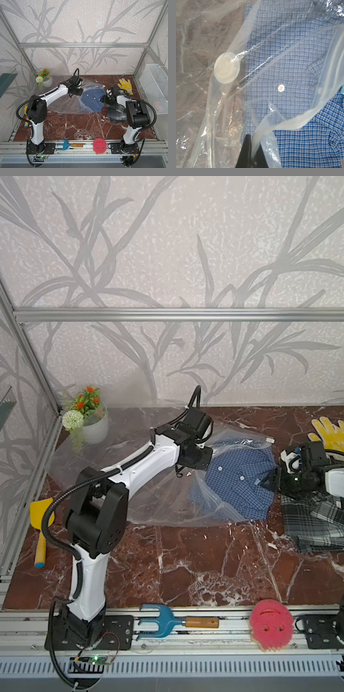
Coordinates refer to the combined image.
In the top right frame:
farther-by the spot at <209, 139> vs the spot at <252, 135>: 7.9 cm
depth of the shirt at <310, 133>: 18.8 cm
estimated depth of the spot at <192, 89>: 17.6 cm
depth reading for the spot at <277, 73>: 17.5 cm
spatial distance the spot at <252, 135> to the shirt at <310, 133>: 14.2 cm
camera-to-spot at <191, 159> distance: 17.2 cm
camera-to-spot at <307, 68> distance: 18.0 cm
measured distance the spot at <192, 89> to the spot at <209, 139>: 9.2 cm
